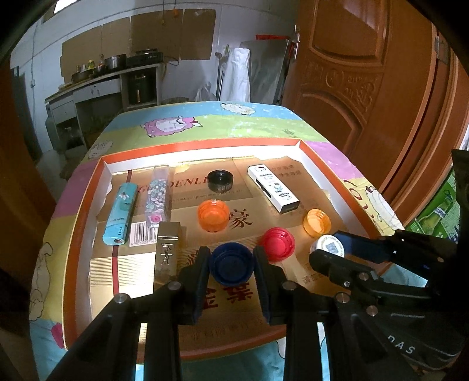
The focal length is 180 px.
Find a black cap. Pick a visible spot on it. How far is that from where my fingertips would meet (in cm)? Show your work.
Where the fingertips would meet: at (232, 251), depth ≈ 13.1 cm
Black cap: at (220, 181), depth ≈ 20.1 cm
Forward = object depth - fingertip depth = 20.1 - 13.1 = 7.0 cm
Right of the fingertips ≈ -1.3 cm
Down from the fingertips ≈ -6.1 cm
Straight-line distance = √(forward² + right² + down²) = √(7.0² + (-1.3)² + (-6.1)²) = 9.4 cm
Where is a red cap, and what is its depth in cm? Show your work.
Position in the image: (278, 243)
Opposite edges: (268, 229), (287, 258)
Size in the image = √((287 - 268)² + (258 - 229)²) = 35 px
True size ≈ 3.1 cm
Depth = focal length · true size / size in the image = 180 · 3.1 / 35 = 15.9 cm
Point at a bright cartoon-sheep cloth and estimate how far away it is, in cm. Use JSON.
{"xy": [205, 123], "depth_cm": 34.6}
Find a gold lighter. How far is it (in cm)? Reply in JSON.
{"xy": [166, 253], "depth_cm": 12.6}
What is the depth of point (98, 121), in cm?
124.8
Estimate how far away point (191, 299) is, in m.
0.073
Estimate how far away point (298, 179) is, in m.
0.234
